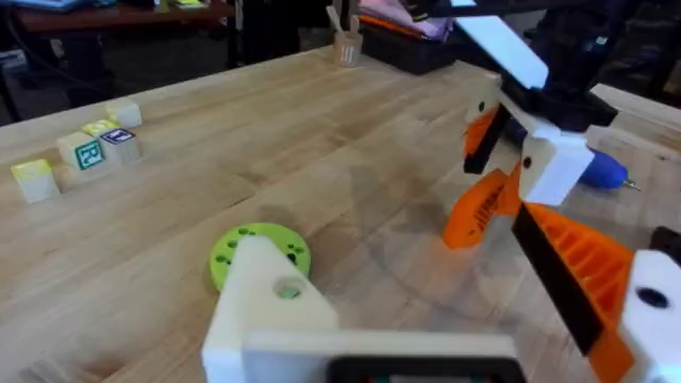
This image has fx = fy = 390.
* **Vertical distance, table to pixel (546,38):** 209 mm
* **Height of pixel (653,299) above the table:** 215 mm
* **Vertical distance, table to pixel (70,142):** 28 mm
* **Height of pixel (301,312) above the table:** 206 mm
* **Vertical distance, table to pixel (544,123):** 159 mm
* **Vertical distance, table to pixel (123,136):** 28 mm
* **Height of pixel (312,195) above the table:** 0 mm
